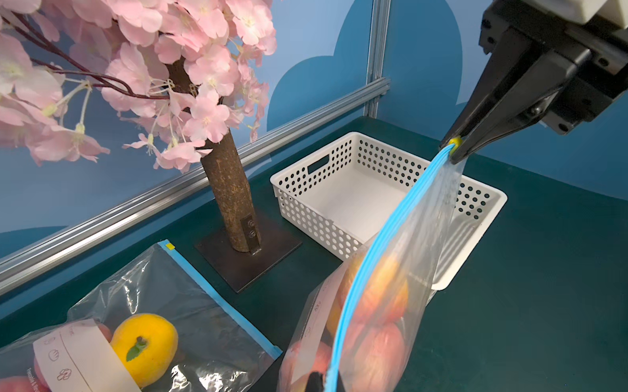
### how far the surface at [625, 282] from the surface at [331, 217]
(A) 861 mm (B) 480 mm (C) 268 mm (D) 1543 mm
B

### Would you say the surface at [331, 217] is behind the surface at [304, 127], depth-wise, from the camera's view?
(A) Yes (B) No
B

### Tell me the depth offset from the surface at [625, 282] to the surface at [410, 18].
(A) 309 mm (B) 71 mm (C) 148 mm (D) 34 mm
A

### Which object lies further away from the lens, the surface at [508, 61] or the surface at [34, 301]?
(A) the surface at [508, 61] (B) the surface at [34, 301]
B

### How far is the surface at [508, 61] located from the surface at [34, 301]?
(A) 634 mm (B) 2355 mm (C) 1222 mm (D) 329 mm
A

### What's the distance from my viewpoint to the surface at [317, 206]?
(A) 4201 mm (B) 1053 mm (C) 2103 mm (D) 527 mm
D

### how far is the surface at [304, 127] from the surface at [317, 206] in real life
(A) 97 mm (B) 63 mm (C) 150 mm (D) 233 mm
D

